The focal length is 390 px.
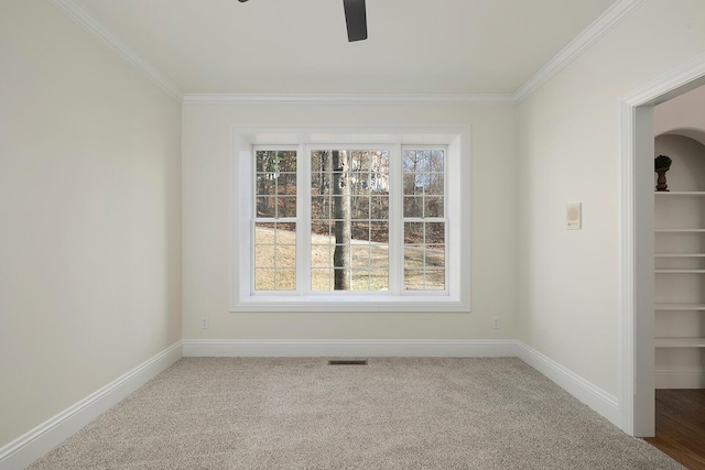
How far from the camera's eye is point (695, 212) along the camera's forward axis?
10.6 feet

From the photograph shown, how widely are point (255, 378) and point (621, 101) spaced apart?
349 cm

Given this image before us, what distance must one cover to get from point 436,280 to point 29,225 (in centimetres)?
365

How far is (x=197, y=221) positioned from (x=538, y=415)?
3.49m

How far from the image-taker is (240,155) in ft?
13.5

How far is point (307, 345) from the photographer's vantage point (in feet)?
13.3

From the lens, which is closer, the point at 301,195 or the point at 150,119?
the point at 150,119

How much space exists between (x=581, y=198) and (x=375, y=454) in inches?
92.8

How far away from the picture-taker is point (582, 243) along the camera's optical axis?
2961mm

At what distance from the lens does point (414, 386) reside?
3.23m

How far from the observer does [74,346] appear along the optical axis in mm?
2492

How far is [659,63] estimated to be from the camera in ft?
7.30

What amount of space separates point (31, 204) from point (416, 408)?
9.03 feet

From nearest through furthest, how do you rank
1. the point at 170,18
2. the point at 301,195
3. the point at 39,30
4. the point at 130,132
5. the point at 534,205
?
the point at 39,30 < the point at 170,18 < the point at 130,132 < the point at 534,205 < the point at 301,195

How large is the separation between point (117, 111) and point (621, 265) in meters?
3.75

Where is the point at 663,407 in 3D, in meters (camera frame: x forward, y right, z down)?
(2.84, 2.28, 1.27)

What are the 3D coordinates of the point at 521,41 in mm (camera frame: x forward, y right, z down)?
(2936, 1280, -1468)

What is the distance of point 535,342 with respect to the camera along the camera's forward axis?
12.1 feet

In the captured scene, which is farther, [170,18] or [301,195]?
[301,195]

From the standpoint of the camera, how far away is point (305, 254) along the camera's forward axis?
14.6 feet

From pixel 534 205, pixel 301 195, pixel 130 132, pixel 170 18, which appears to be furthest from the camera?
pixel 301 195

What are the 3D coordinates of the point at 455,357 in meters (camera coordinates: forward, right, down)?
(4.02, 1.07, 1.27)

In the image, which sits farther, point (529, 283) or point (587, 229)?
point (529, 283)
